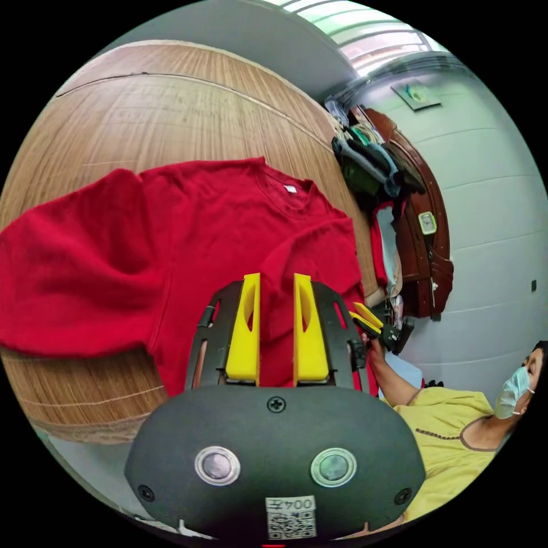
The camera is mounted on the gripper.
[INFO] point [281, 359] depth estimate: 11.2 inches
[INFO] viewer distance to point [412, 291]: 44.1 inches
[INFO] farther of point [409, 202] and point [351, 164]: point [409, 202]
[INFO] point [418, 230] distance from lens: 39.4 inches
[INFO] more distant: point [342, 160] or point [188, 327]: point [342, 160]
